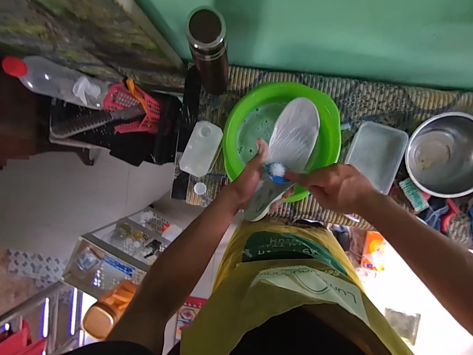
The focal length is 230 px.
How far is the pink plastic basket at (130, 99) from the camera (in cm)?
57.8
